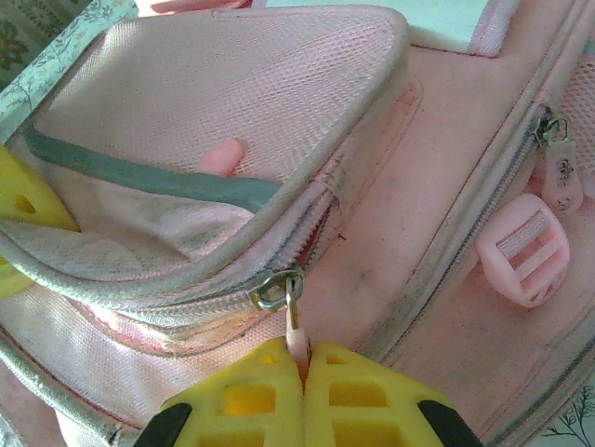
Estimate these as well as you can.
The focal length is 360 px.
<question>Please verify whether the lens is less than 0.1 meters from the spot at pixel column 214, row 412. Yes or no?</question>
<answer>Yes</answer>
<question>Give an estimate of the distance between the spot at pixel column 214, row 412 and the spot at pixel column 202, row 176. Answer in meters.</question>
<answer>Roughly 0.073 meters</answer>
<question>Depth reading at the spot at pixel column 38, row 186, in meters?</question>
<answer>Roughly 0.116 meters</answer>
<question>What's the depth of the spot at pixel column 242, row 274 in this frame, in meters?</question>
<answer>Roughly 0.086 meters</answer>
<question>Given 0.1 meters, is the spot at pixel column 306, row 49 nearer the camera than that? Yes or no?</question>
<answer>No</answer>
